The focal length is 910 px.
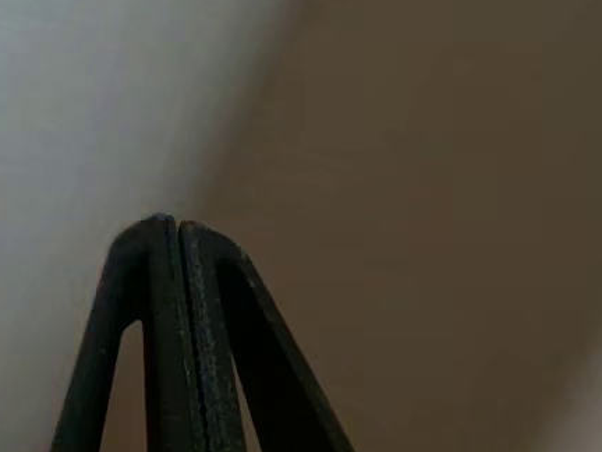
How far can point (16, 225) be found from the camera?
8.71 inches

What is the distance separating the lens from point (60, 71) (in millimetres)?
217

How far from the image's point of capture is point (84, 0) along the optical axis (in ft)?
0.709

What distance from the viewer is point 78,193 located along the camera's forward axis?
22.8 cm
